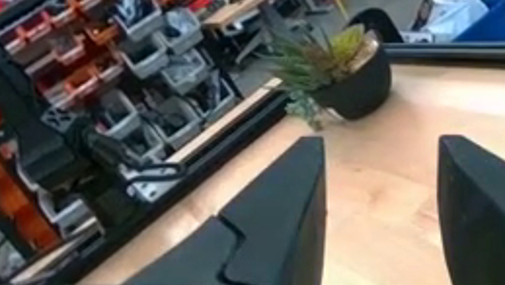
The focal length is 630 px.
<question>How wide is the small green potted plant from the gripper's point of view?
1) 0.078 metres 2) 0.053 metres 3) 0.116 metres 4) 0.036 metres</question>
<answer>3</answer>
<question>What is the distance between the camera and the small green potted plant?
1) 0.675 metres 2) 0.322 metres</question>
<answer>1</answer>
